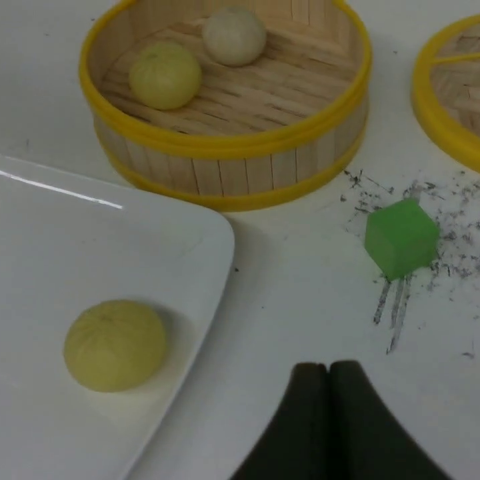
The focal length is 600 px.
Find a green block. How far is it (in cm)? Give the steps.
Pixel: (403, 232)
Opposite edges: (369, 253), (434, 223)
Size in pixels = √((434 - 369)² + (253 - 223)²) = 72 px
Physical size ≈ 4.9 cm
Depth = focal length · physical size / size in pixels = 600 · 4.9 / 72 = 40.8 cm
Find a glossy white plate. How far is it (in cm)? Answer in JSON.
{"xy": [23, 242], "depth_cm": 42.2}
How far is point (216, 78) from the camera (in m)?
0.502
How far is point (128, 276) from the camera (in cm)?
40.1
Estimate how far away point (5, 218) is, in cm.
43.5
